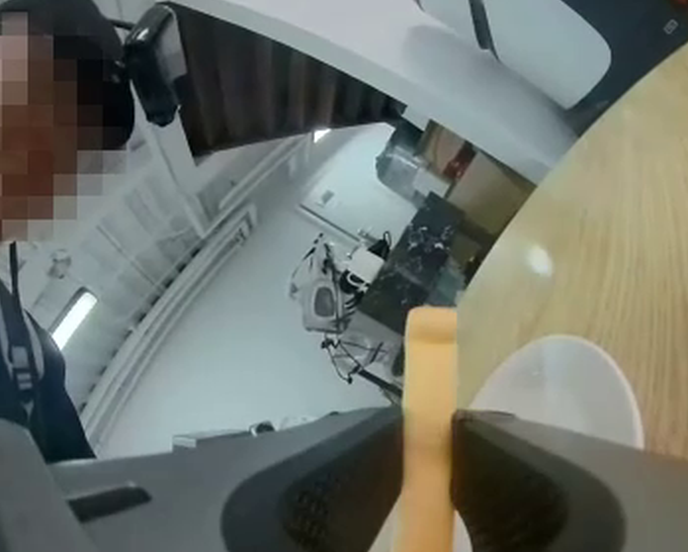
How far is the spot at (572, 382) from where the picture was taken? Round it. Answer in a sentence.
From where the picture was taken, the spot at (572, 382) is about 12 cm away.

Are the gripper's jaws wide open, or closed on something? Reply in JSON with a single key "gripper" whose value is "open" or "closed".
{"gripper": "closed"}

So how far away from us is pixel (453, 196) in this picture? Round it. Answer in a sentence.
In this image, the depth of pixel (453, 196) is roughly 110 cm.

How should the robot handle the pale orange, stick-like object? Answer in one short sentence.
Hold it steadily with a gentle grip so that it doesn't slip or get squashed.

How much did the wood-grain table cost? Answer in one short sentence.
The photo can't show what the table cost.

